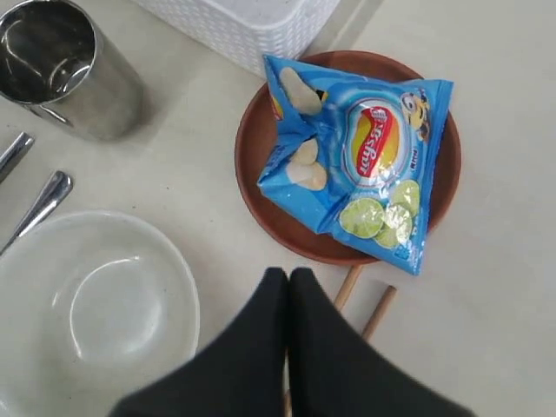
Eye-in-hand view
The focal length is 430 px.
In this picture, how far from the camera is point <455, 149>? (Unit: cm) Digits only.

28

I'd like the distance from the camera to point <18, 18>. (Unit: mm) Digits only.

249

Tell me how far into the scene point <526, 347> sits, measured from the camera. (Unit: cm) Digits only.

28

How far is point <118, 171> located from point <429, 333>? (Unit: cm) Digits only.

24

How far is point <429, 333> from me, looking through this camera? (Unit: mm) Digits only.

281

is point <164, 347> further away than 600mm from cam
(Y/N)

N

